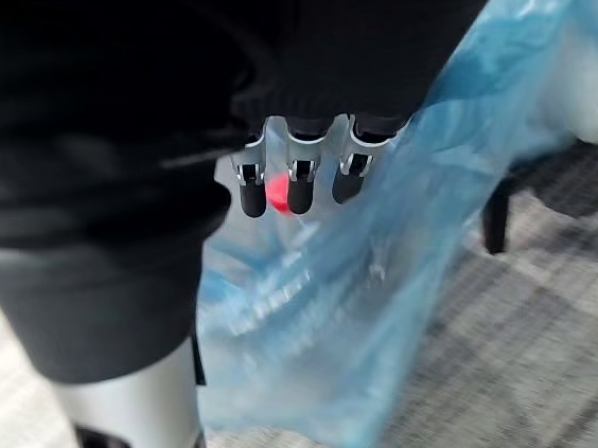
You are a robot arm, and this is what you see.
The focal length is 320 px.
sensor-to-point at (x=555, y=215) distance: 38cm
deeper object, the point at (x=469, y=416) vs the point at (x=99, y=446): the point at (x=469, y=416)
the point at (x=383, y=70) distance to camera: 7cm
